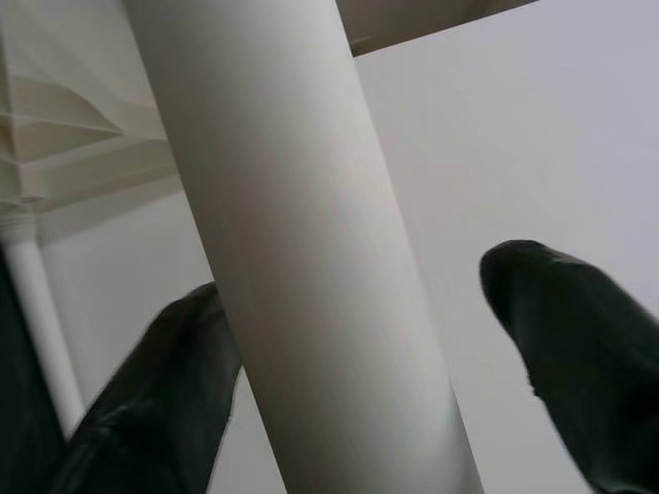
Input: I want to know how far the thick white table leg @ (300, 227) is from the camera. Answer in cm. No need to be exact.
Output: 7 centimeters
Input: Which is nearer to us in this shot, point (66, 416) or point (429, 366)?
Output: point (429, 366)
Input: Give me the depth of point (319, 384). Answer in cm. No need to be exact.
Output: 7 centimeters
Input: Report the depth value at point (168, 309). Answer in cm. No need to be exact.
Output: 8 centimeters
Input: Point (322, 143) is how far from point (429, 366) (cm)? No need to be exact.
Output: 4 centimeters
Input: What is the depth value of point (322, 143) (cm)? No need to be exact.
Output: 7 centimeters
Input: At what distance from the camera does point (353, 365) appear (cm)? No need to be exact.
Output: 7 centimeters
Input: Could you tell me how far apart point (176, 382) and the thick white table leg @ (300, 227) really are (cm)? No need to be exact.
Output: 3 centimeters
